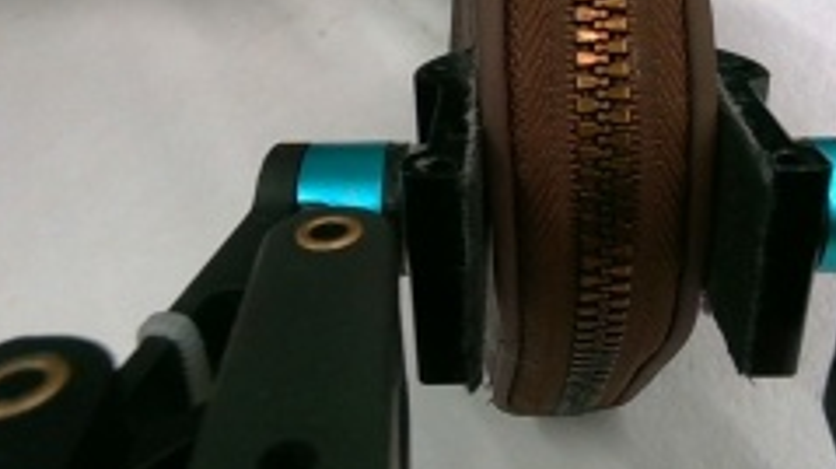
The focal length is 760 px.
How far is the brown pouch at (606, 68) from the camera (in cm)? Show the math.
True span ≈ 2.8 cm
Endpoints: (479, 77), (713, 62)
Span in the image = sqrt((713 - 479)^2 + (77 - 62)^2) = 234 px
Distance = focal length * true span / span in the image = 760 * 2.8 / 234 = 9.1 cm
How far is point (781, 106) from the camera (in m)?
0.164
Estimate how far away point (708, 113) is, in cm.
9.2
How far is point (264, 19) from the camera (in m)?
0.226
